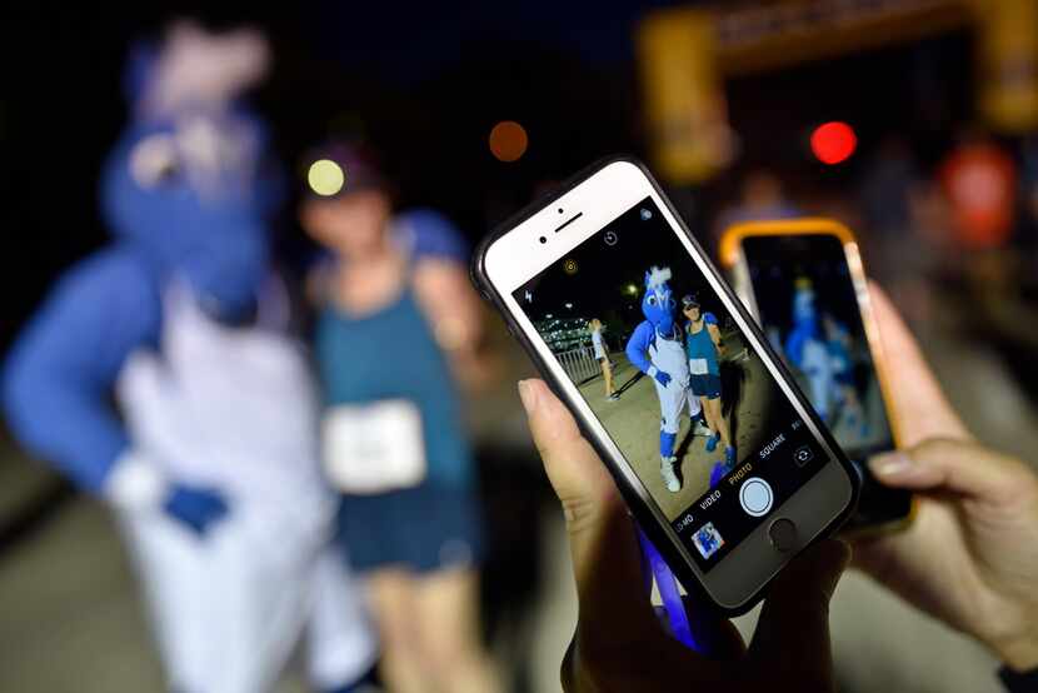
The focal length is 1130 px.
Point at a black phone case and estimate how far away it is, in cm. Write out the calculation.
Location: (587, 429)
Endpoints: (530, 204), (767, 587)
Span in pixels = sqrt((767 - 530)^2 + (587 - 204)^2) = 450 px
Physical span ≈ 13.9 cm
Distance = focal length * physical span / span in pixels = 1130 * 13.9 / 450 = 34.9 cm
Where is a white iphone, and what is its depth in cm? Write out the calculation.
Location: (668, 380)
Endpoints: (540, 200), (788, 561)
Span in pixels = sqrt((788 - 540)^2 + (561 - 200)^2) = 438 px
Physical span ≈ 13.9 cm
Distance = focal length * physical span / span in pixels = 1130 * 13.9 / 438 = 35.9 cm
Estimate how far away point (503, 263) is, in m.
0.359
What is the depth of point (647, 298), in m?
0.352
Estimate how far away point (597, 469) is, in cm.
34.0
